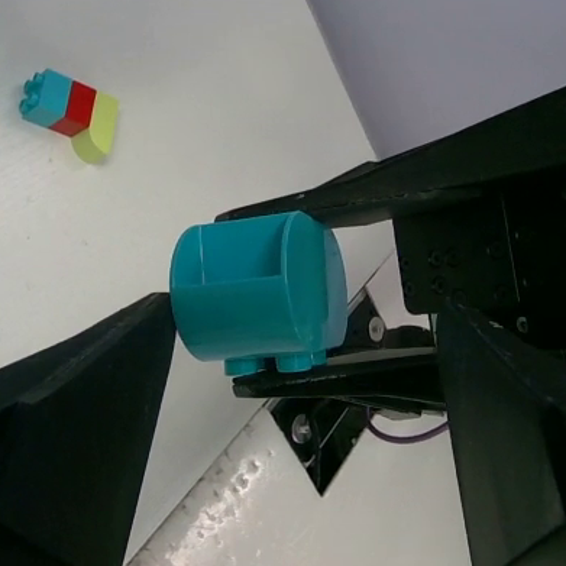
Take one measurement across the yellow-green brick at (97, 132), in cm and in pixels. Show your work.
True size ≈ 5.4 cm
Edge pixels: (82, 160), (116, 99)
Size in pixels = √((116 − 82)² + (160 − 99)²) = 70 px
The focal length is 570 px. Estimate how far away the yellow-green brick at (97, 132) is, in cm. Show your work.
Depth = focal length × true size ÷ size in pixels = 570 × 5.4 ÷ 70 = 44.0 cm
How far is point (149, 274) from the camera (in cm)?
47.5
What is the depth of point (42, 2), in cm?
43.9
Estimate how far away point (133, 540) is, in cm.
43.3
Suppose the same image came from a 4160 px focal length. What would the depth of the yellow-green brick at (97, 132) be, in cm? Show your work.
Depth = focal length × true size ÷ size in pixels = 4160 × 5.4 ÷ 70 = 320.9 cm
